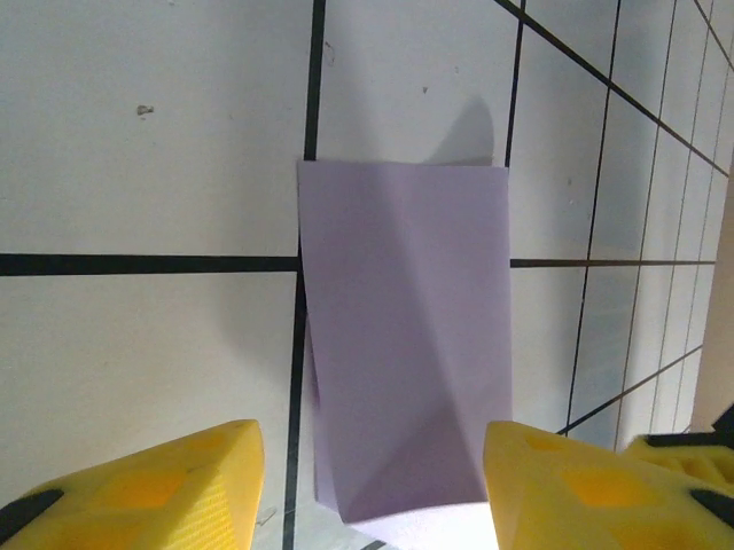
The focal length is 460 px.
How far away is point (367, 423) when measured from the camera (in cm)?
14.7

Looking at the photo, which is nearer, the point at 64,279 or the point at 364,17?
the point at 64,279

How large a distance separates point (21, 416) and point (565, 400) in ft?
0.856

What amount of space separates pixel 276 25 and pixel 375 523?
0.144m

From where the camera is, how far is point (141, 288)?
0.095 metres

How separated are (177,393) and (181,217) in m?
0.040

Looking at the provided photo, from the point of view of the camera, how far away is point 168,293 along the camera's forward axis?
0.099m

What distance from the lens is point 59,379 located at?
0.284 ft

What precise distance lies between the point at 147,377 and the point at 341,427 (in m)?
0.062

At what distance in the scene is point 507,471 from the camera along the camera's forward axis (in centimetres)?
8.0

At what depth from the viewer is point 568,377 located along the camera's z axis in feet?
0.858

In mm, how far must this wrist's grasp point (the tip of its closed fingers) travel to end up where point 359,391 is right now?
49

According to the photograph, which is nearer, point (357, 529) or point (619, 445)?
point (357, 529)

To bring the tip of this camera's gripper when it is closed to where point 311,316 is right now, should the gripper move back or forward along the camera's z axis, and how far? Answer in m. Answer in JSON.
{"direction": "forward", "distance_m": 0.033}

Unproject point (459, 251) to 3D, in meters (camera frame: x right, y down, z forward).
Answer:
(0.035, -0.010, 0.171)

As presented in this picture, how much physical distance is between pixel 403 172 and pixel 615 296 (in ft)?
0.737

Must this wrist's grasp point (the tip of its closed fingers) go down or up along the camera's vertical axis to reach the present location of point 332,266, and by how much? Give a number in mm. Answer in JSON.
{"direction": "up", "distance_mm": 37}

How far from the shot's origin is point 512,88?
0.598 feet

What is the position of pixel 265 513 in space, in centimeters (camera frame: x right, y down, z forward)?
(-2.7, 6.5, 12.4)

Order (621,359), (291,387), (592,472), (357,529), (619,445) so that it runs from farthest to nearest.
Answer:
(619,445) > (621,359) > (357,529) > (291,387) > (592,472)

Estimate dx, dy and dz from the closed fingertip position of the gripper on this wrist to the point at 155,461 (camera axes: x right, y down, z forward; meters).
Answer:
(-0.035, -0.004, -0.021)

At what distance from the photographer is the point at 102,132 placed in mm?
86

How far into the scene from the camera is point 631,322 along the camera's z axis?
0.332 metres

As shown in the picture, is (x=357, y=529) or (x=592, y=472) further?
(x=357, y=529)

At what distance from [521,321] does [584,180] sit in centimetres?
9.0

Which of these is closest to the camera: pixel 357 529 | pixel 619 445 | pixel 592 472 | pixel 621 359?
pixel 592 472

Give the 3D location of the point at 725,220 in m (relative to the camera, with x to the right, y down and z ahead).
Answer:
(0.455, -0.072, 0.566)
